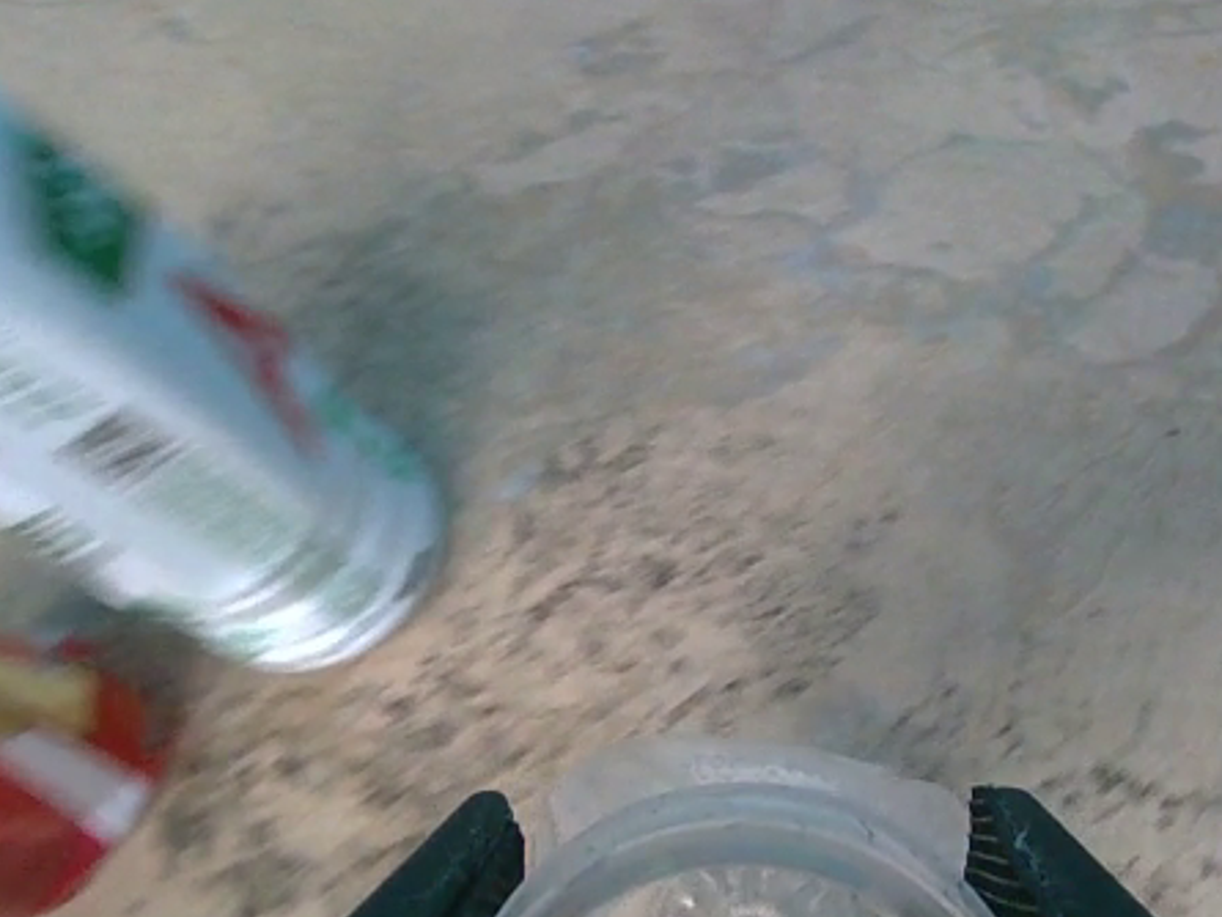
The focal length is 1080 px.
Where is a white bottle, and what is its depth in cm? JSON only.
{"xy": [70, 382], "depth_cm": 16.3}
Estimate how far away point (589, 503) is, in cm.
28.7
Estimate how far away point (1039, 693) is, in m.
0.254
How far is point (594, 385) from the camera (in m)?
0.301
